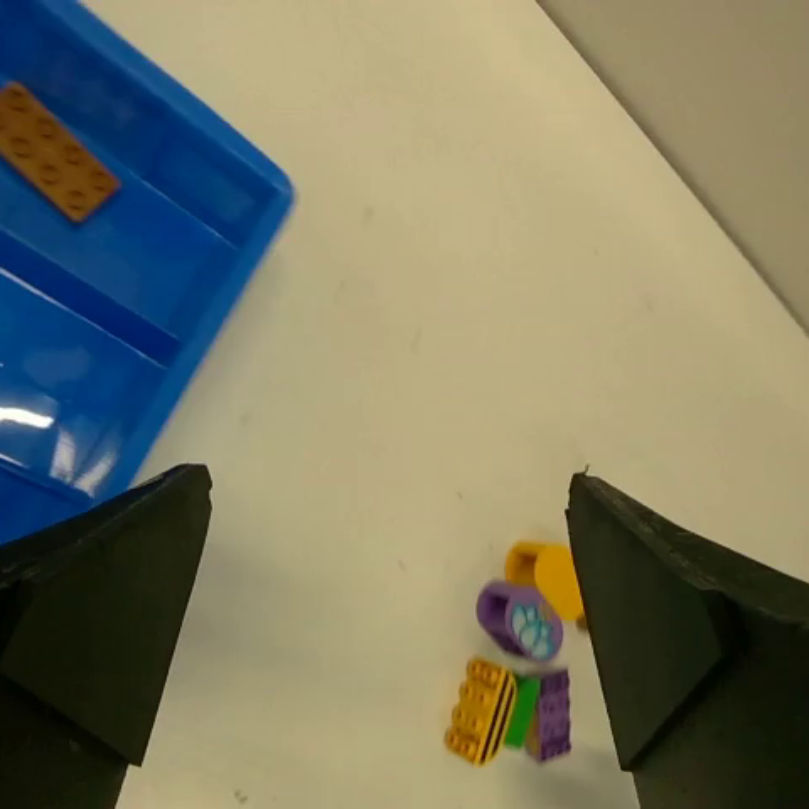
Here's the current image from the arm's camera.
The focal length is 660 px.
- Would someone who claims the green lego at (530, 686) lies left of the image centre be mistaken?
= yes
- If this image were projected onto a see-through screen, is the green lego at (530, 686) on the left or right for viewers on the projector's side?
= right
